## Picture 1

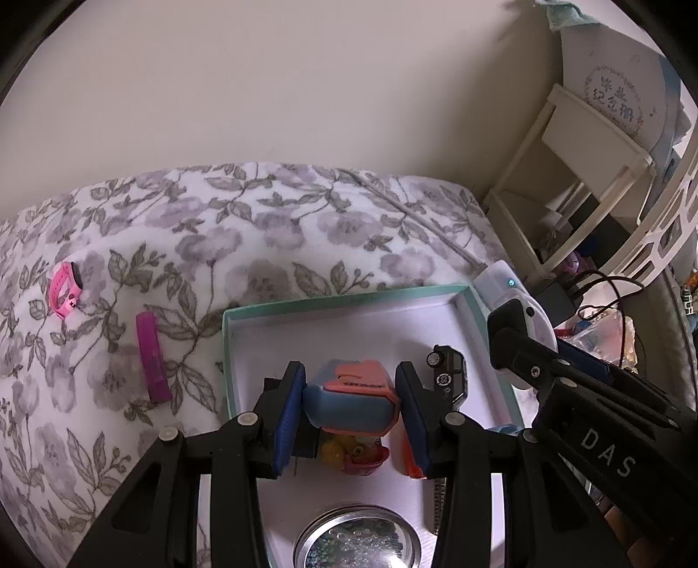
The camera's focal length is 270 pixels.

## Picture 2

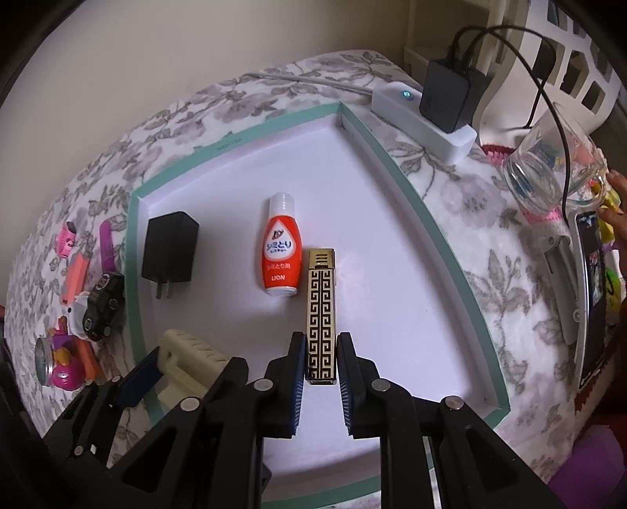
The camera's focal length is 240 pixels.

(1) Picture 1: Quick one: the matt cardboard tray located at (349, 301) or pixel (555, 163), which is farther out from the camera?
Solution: pixel (555, 163)
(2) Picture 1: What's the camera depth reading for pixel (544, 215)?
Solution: 531 mm
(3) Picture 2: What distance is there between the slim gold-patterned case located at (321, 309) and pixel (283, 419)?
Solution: 76 mm
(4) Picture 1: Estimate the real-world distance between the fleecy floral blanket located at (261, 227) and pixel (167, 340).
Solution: 151 mm
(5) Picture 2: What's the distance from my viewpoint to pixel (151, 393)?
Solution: 132 mm
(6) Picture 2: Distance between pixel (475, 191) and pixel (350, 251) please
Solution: 139 mm
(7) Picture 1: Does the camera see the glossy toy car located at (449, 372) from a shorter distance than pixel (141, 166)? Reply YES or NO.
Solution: YES
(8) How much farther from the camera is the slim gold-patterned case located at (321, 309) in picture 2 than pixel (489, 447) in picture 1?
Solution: 69 mm
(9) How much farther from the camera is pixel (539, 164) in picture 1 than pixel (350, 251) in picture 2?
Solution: 231 mm
